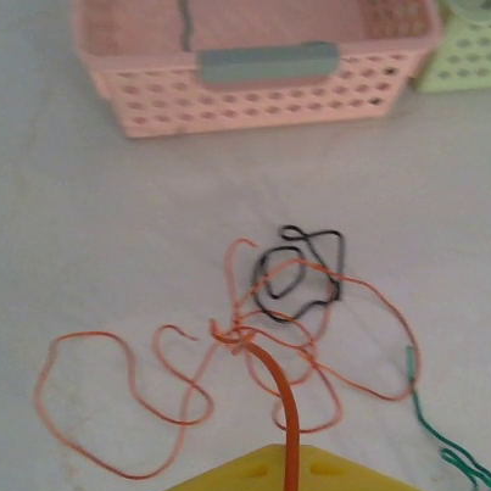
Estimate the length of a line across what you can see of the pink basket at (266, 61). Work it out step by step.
True size: about 19.9 cm
Edge pixels: (89, 68), (419, 68)
Apparent size = 419 - 89 = 330 px
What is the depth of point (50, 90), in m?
0.340
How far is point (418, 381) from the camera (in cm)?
30.1
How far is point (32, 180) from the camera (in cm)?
32.0
